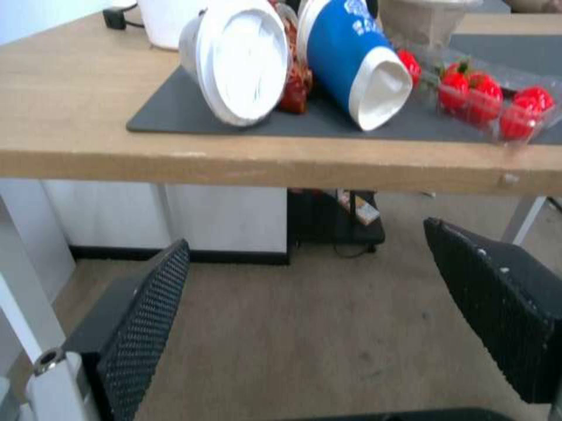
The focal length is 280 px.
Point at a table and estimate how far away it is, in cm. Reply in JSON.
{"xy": [276, 166], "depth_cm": 23.4}
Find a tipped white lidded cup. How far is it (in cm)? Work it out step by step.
Pixel: (237, 58)
Endpoints: (198, 85), (284, 30)
Size in pixels = √((284 - 198)² + (85 - 30)²) = 102 px
Physical size ≈ 8.1 cm
Depth = focal length · physical size / size in pixels = 280 · 8.1 / 102 = 22.2 cm
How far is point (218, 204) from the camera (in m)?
1.046
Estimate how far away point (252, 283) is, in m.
1.107
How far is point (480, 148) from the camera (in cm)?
24.7
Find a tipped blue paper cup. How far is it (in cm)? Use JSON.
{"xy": [350, 58], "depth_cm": 24.9}
